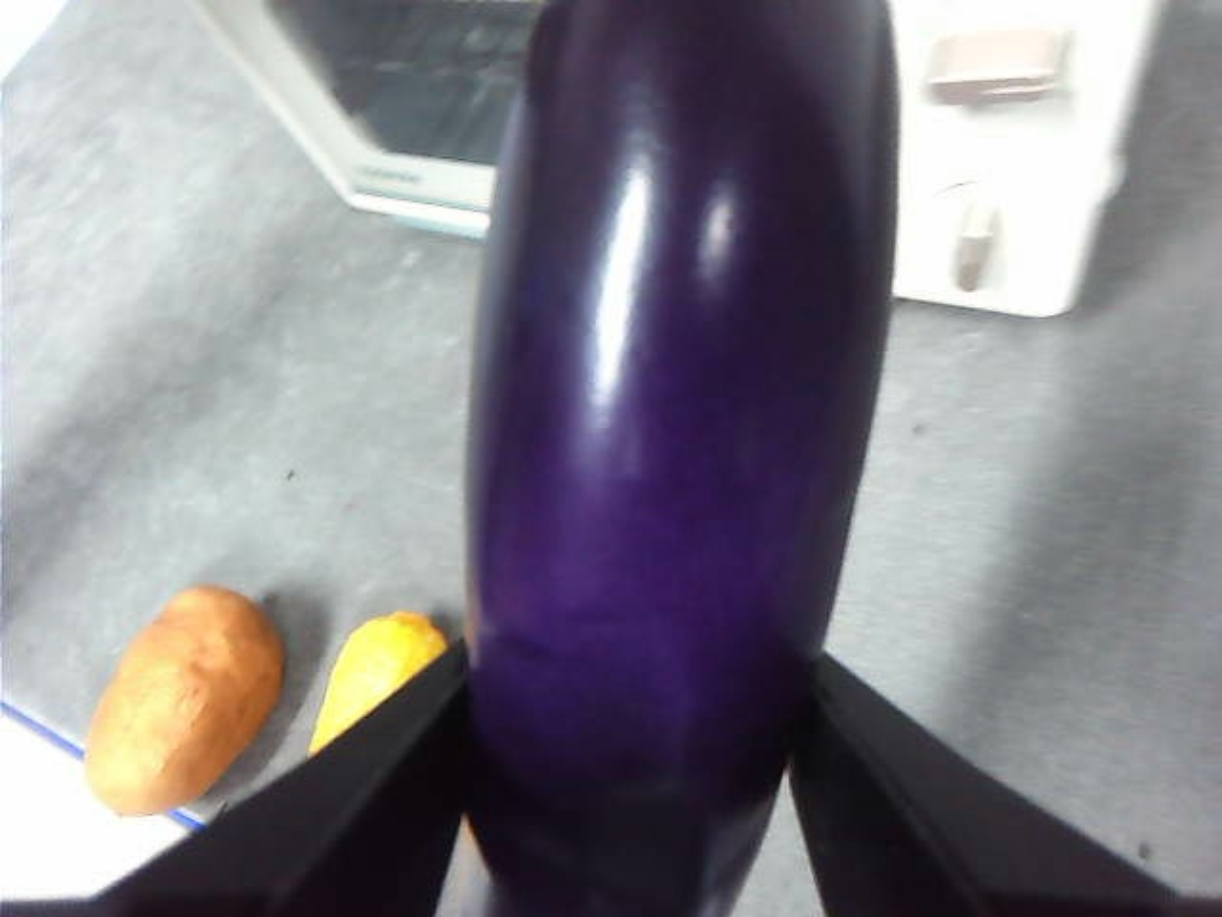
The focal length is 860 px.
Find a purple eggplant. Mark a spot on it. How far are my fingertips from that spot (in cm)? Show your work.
Where the fingertips would meet: pixel (633, 662), depth ≈ 12.3 cm
Purple eggplant: pixel (678, 383), depth ≈ 7.4 cm
Ahead = object depth − fingertip depth = 7.4 − 12.3 = -4.9 cm
Right of the fingertips ≈ 0.4 cm
Down from the fingertips ≈ -3.6 cm
Distance = √(ahead² + right² + down²) = √((-4.9)² + 0.4² + (-3.6)²) = 6.1 cm
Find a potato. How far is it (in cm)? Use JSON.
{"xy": [184, 698], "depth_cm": 34.2}
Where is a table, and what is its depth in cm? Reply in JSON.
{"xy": [1070, 575], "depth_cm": 31.7}
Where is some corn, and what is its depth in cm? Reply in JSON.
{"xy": [377, 669], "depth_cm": 33.6}
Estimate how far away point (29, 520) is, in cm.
48.0
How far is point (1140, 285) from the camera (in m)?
0.361
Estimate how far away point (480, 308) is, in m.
0.087
